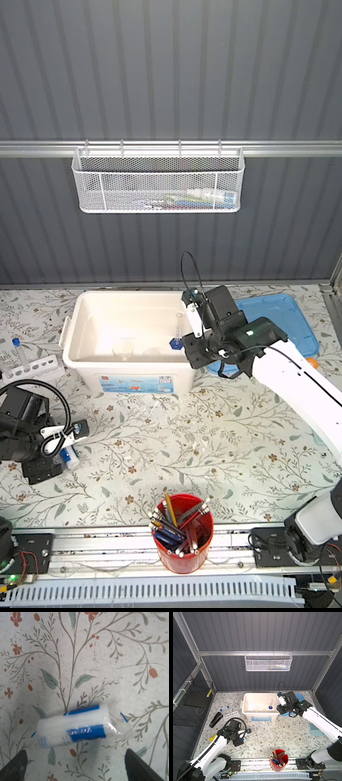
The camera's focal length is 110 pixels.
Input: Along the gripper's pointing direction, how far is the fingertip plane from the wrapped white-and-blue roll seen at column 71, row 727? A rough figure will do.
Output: Looks like 3 cm.
